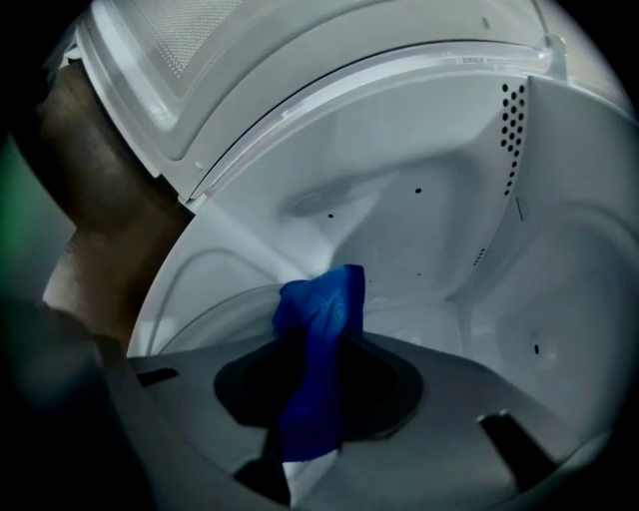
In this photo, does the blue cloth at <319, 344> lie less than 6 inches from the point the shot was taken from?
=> yes
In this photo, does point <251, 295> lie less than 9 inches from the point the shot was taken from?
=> yes
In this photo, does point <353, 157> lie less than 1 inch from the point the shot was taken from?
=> no
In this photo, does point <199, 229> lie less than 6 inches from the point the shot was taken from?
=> yes
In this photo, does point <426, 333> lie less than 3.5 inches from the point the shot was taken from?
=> no
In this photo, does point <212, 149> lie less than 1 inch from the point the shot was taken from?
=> no
